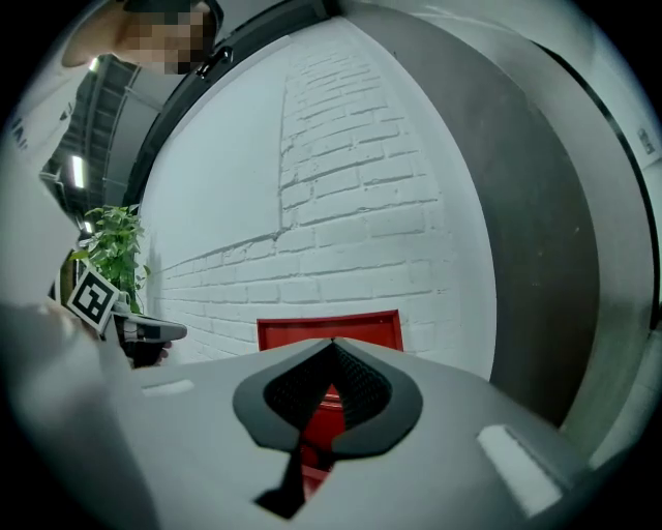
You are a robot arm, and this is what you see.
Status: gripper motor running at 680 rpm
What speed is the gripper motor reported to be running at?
The gripper motor is reported to be running at 680 rpm.
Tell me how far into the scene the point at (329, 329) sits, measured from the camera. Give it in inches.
13.5 in
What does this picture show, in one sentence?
A fisheye view past a gripper's dark jaws shows a red object in front of a white brick wall, with a leafy green plant off to the left.
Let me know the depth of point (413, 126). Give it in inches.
11.4 in
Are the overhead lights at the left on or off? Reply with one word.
On
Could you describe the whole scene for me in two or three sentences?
The wide, rounded view looks past a grey gripper with dark jaws toward a white-painted brick wall and a red object. On the left are a leafy green plant, a black-and-white square marker and some ceiling lights, with part of a person whose face is pixelated at the top. A broad grey curved surface fills much of the right side.
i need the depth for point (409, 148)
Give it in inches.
11.7 in
